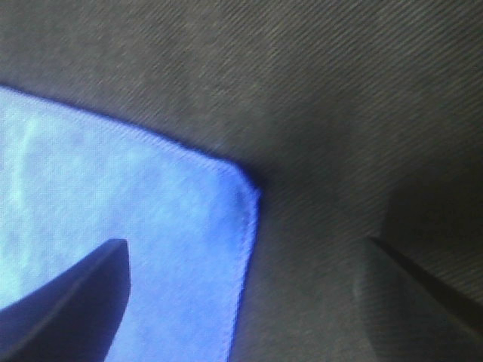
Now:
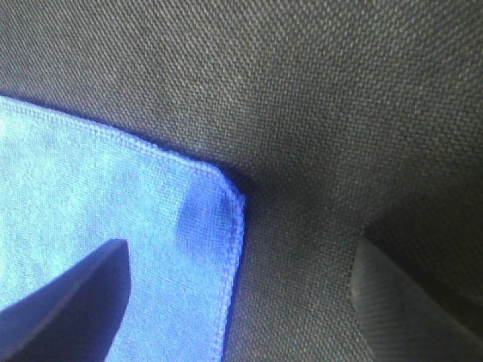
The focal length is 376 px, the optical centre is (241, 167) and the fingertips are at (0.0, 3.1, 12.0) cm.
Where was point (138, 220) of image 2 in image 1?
[158, 214]
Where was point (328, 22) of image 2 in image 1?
[336, 38]
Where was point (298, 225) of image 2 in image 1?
[307, 216]
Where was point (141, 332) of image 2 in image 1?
[157, 318]
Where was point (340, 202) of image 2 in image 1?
[345, 195]
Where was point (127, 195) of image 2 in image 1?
[149, 190]
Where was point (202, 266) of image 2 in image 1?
[217, 255]
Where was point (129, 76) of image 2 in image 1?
[154, 82]
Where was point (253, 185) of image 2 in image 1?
[267, 180]
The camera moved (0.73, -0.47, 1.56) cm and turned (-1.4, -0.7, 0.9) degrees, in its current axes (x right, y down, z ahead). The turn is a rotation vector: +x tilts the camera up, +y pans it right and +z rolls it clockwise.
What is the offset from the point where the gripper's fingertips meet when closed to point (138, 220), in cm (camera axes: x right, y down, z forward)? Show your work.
Same point in image 1: (158, 214)
Lens distortion: small
With the camera's turn undone = (158, 214) rotated by (1.4, 0.7, -0.9) degrees = (164, 206)
Disparity in x = 164 - 138 = 26 px
Pixels from centre = 164 - 241 = -77 px
Depth = (focal length · move right - pixels from centre · move ahead) / disparity = (376 · 0.73 - (-77) · 1.56) / 26 = (274.48 - (-120.12)) / 26 = 394.6 / 26 = 15.2 cm
Right of the camera = (x - centre x) · depth / focal length = (138 - 241) · 15.2 / 376 = -4.2 cm
Down from the camera = (y - centre y) · depth / focal length = (220 - 167) · 15.2 / 376 = 2.1 cm
Offset = (right, down, depth) - fingertips = (-4.2, 2.1, 15.2) - (0.0, 3.1, 12.0) = (-4.2, -1.0, 3.2) cm
Between the fingers? no
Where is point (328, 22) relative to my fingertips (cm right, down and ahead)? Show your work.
Same point in image 1: (336, 38)
Lens distortion: small, but the point shifts too little to triangulate reliably
Estimated depth ≈ 11.2 cm
Right of the camera = (x - centre x) · depth / focal length = (328 - 241) · 11.2 / 376 = 2.6 cm
Down from the camera = (y - centre y) · depth / focal length = (22 - 167) · 11.2 / 376 = -4.3 cm
Offset = (right, down, depth) - fingertips = (2.6, -4.3, 11.2) - (0.0, 3.1, 12.0) = (2.6, -7.4, -0.8) cm
Between the fingers? no
